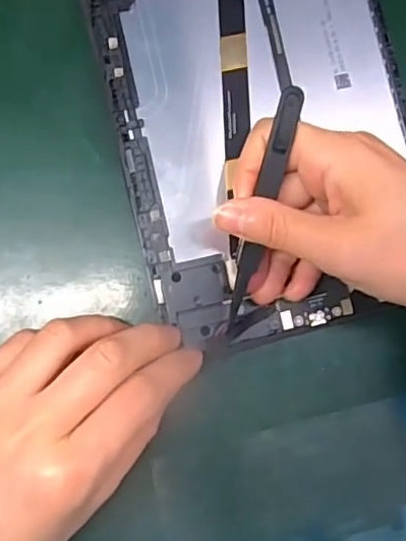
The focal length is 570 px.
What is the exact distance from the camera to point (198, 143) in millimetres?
288

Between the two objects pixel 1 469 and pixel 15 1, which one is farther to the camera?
pixel 15 1

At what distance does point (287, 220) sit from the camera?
0.763 feet

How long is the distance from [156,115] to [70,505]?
18.0cm

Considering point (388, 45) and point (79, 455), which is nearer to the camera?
point (79, 455)

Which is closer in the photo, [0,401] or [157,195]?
[0,401]

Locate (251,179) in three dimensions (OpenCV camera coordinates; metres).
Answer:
(0.022, -0.040, 0.251)

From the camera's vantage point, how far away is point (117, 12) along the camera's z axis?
28.8cm

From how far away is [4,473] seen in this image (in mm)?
225

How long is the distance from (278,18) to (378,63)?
58 millimetres

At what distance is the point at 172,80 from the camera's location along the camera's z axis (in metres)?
0.29

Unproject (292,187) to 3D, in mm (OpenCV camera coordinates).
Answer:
(40, -37, 254)

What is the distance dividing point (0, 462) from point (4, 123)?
17.0cm

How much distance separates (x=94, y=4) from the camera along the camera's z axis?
0.29 metres

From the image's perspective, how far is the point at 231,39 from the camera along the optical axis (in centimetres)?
29.3

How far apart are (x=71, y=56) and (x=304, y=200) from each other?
0.15 m

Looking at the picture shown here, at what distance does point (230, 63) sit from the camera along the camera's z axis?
29.1 cm

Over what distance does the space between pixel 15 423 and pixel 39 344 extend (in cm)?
3.2

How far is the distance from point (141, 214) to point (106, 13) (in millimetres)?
104

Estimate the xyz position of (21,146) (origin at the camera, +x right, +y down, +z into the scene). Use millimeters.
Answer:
(-94, -65, 302)

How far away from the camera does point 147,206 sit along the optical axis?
284 mm
